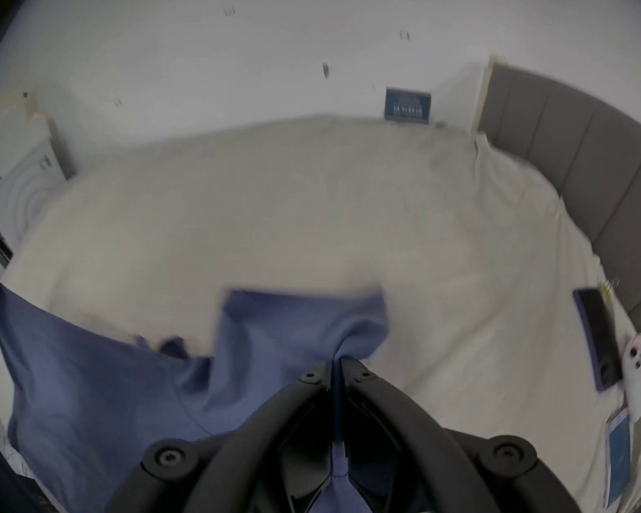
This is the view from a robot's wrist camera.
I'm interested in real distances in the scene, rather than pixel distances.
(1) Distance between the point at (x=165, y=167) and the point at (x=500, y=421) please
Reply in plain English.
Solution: I get 859 millimetres.
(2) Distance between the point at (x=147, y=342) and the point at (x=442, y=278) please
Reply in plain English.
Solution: I get 376 millimetres.
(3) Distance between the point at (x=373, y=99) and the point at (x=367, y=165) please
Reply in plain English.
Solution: I get 480 millimetres.
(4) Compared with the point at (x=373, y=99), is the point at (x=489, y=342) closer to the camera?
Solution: yes
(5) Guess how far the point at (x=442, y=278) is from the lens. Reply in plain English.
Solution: 262 millimetres, roughly.
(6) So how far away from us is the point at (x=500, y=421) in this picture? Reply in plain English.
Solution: Estimated at 146 millimetres.
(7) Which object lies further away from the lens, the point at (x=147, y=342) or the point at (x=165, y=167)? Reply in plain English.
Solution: It's the point at (x=165, y=167).
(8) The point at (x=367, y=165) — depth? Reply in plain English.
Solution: Maybe 463 millimetres.
